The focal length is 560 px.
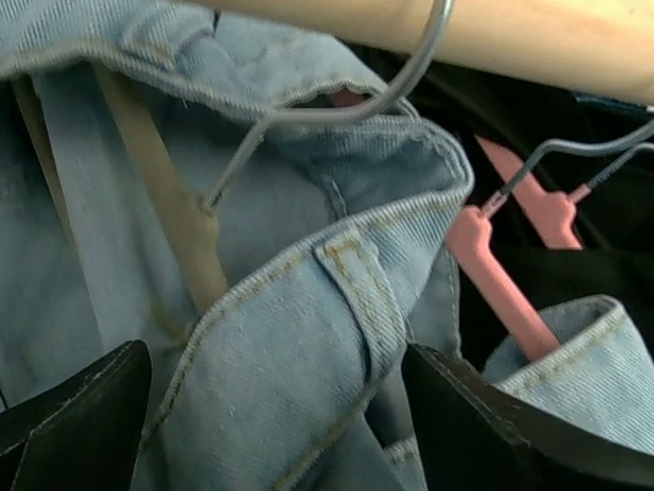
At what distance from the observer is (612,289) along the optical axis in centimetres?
21.1

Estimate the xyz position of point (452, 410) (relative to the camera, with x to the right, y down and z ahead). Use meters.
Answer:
(0.025, 0.033, 0.113)

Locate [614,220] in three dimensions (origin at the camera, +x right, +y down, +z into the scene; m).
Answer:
(0.117, -0.010, 0.239)

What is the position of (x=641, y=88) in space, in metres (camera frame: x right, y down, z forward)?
(0.076, -0.038, 0.144)

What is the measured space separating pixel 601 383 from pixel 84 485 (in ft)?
0.45

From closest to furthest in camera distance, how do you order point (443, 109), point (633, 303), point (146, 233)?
point (146, 233) → point (633, 303) → point (443, 109)

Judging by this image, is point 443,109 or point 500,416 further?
point 443,109

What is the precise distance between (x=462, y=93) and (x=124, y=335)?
185 millimetres

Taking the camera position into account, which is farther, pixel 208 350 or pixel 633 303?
pixel 633 303

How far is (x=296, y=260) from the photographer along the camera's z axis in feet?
0.41

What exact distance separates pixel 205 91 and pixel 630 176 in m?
0.19

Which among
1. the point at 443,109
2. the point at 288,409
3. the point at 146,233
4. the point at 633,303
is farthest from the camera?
the point at 443,109

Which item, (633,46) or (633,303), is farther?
(633,303)

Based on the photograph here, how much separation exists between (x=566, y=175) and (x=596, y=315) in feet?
0.29

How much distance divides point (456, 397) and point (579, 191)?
15.9 centimetres

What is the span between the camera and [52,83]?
0.527 feet

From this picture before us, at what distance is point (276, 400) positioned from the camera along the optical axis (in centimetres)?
12.0

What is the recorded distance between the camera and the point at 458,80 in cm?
26.3

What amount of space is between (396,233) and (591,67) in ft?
0.18

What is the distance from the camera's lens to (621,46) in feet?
0.42

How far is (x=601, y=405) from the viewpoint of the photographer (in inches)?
6.16

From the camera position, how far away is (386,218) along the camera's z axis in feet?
0.42

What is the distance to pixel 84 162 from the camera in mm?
158
